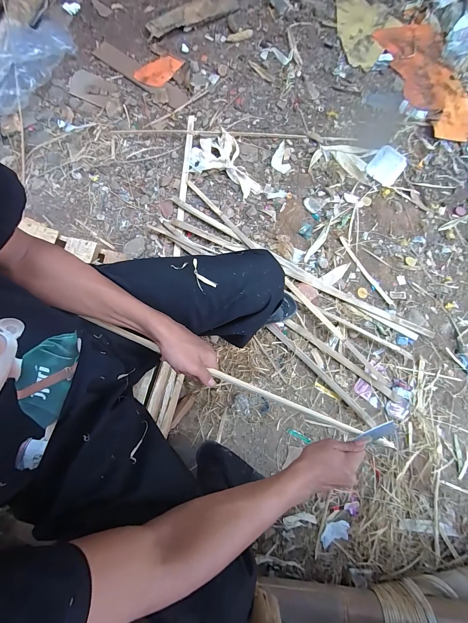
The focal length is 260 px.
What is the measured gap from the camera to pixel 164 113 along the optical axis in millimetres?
1074

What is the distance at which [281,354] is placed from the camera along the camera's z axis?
0.834 m

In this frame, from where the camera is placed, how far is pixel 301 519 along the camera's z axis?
28.76 inches

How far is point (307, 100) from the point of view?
1.094 metres

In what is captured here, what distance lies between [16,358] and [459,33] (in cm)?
189.6

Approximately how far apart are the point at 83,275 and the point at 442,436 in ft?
3.489

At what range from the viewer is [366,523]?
0.721 metres

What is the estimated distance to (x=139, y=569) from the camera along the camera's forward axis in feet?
0.759

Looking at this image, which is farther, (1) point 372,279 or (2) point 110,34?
(2) point 110,34

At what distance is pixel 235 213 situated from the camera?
96.9cm

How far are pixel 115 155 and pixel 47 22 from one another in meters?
0.711

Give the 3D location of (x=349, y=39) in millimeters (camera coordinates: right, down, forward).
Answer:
(528, -1240, 1168)

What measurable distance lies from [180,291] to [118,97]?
1.175 m

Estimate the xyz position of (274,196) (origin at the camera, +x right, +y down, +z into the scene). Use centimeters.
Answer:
(15.5, -44.2, 98.1)

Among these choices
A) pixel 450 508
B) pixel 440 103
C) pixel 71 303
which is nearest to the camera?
pixel 71 303

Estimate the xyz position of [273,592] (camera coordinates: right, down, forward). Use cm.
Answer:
(7.5, 53.4, 48.7)

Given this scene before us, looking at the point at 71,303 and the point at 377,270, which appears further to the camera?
the point at 377,270

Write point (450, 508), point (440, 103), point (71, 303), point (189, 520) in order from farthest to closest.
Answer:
point (440, 103) → point (450, 508) → point (71, 303) → point (189, 520)

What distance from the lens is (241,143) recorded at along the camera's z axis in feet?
3.404

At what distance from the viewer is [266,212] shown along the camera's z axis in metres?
0.964

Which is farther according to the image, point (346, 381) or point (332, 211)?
point (332, 211)

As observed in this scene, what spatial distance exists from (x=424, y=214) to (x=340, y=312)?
1.692ft

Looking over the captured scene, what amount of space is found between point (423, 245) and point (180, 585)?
1145 millimetres
